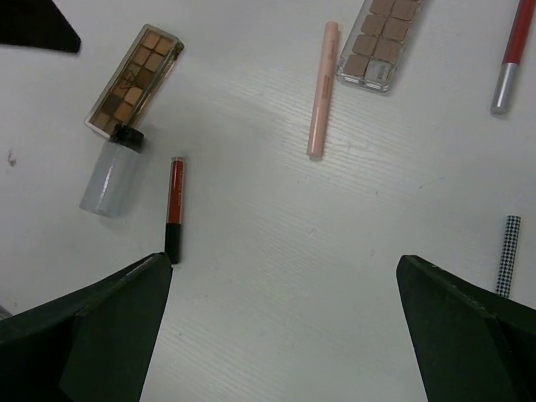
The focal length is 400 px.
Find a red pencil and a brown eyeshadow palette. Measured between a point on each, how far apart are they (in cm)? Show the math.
Red pencil: at (523, 18), depth: about 32.0 cm
Brown eyeshadow palette: at (150, 58), depth: about 42.0 cm
Difference across the image: about 33.9 cm
Depth difference = 42.0 - 32.0 = 10.0 cm
Total distance = sqrt(difference across the image^2 + depth difference^2) = sqrt(33.9^2 + 10.0^2) = 35.3 cm
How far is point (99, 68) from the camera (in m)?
0.443
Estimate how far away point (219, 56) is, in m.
0.403
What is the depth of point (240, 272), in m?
0.351
